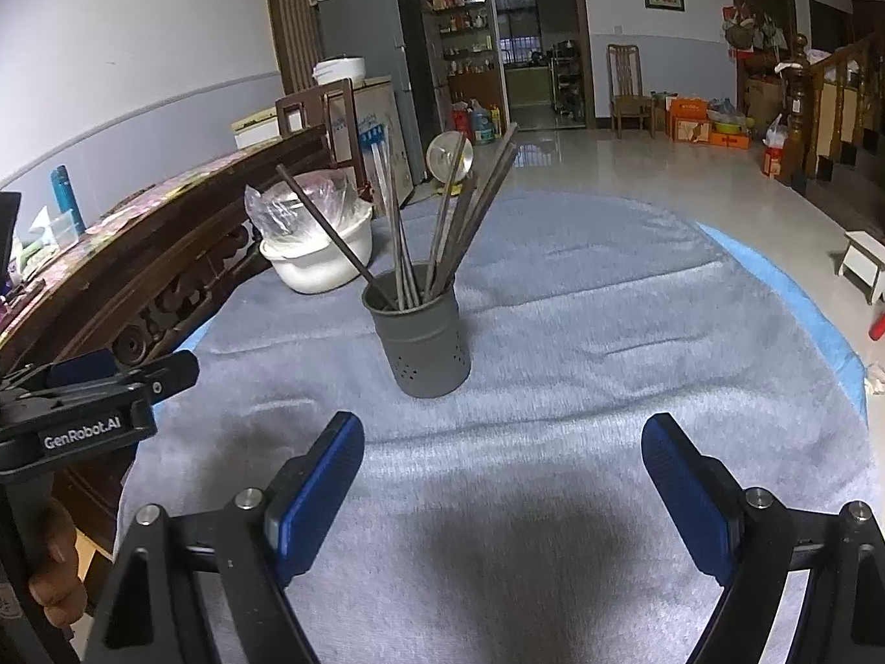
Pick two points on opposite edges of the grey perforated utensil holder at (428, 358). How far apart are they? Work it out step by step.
Physical size ≈ 7.1 cm
Opposite edges: (381, 345), (460, 327)
Apparent size = sqrt((460 - 381)^2 + (345 - 327)^2) = 81 px
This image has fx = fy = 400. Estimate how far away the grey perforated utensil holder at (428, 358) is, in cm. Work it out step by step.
Depth = focal length * physical size / apparent size = 400 * 7.1 / 81 = 35.1 cm
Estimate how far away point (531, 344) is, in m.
0.411
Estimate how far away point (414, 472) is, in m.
0.296
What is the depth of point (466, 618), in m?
0.194
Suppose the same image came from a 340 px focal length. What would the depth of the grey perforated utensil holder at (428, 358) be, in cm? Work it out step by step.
Depth = focal length * physical size / apparent size = 340 * 7.1 / 81 = 29.8 cm
